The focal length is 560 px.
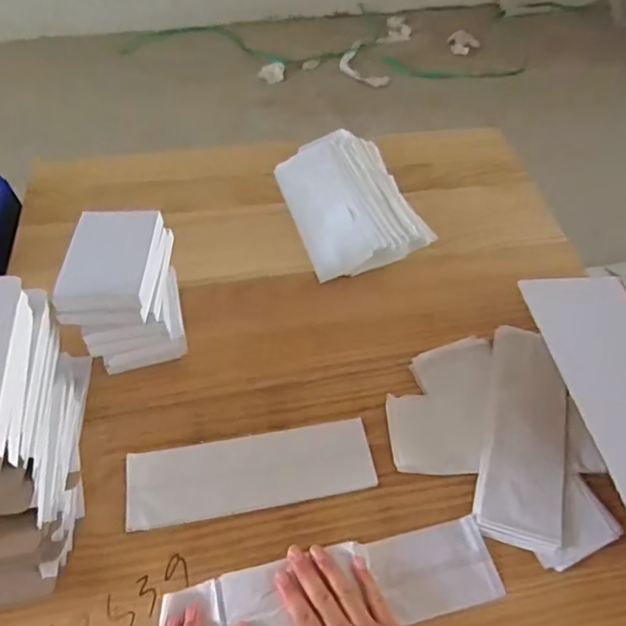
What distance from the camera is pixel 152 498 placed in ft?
1.81

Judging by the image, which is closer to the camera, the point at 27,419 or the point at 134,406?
the point at 27,419

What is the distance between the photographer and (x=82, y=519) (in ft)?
1.79

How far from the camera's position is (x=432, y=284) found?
73.5cm

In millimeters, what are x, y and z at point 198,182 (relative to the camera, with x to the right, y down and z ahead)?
(-179, -204, 879)

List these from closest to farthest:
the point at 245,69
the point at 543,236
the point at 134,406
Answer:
the point at 134,406 → the point at 543,236 → the point at 245,69

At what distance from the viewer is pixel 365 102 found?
1.93 m

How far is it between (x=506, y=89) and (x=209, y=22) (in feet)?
3.84

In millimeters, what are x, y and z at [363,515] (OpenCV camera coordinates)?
(50, 198, 549)

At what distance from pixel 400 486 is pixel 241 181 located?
0.54 meters

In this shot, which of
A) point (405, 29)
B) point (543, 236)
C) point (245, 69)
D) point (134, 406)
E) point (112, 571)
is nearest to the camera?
point (112, 571)

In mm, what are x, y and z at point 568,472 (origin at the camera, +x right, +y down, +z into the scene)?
(264, 164, 580)

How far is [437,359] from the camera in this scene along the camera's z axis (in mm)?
660

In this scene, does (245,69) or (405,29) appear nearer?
(245,69)

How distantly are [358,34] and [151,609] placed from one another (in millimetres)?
2217

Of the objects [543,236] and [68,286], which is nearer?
[68,286]

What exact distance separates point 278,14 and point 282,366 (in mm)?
2020

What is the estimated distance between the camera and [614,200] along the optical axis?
1.66m

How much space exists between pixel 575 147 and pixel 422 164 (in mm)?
1135

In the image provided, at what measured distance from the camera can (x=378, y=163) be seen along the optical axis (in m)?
0.89

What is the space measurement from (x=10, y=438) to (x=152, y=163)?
1.797ft

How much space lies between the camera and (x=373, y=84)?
2.03 meters

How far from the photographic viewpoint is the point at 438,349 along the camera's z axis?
2.195 feet
